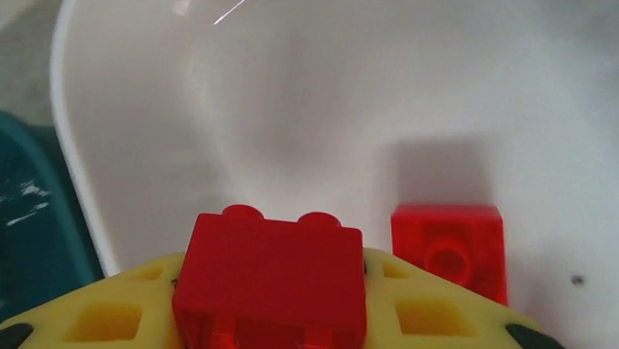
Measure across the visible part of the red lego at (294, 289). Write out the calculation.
Real size ≈ 2.8 cm
Opposite edges: (175, 289), (364, 289)
Size in pixels = 364 − 175 = 189 px
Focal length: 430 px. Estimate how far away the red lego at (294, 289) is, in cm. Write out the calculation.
Distance from the camera = focal length × real size / size in pixels = 430 × 2.8 / 189 = 6.4 cm
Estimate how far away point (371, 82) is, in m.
0.160
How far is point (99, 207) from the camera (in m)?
0.136
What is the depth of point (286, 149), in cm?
17.3
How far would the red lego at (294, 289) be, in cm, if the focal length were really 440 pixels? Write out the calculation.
Distance from the camera = focal length × real size / size in pixels = 440 × 2.8 / 189 = 6.5 cm
